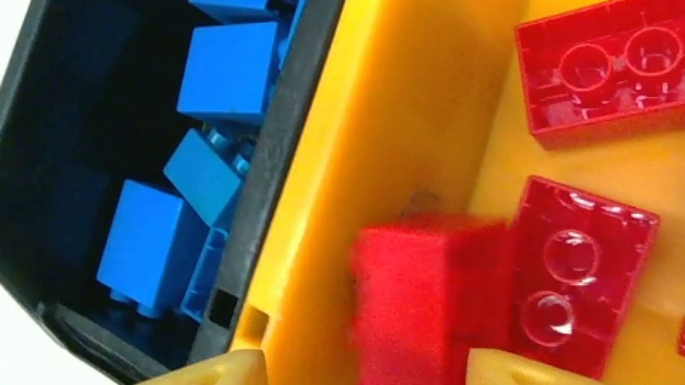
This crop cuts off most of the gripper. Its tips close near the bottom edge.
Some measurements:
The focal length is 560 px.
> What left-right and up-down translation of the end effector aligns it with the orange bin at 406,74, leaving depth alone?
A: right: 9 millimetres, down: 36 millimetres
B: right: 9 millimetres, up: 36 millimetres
B: right: 9 millimetres, up: 36 millimetres
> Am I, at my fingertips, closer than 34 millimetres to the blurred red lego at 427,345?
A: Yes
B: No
A: Yes
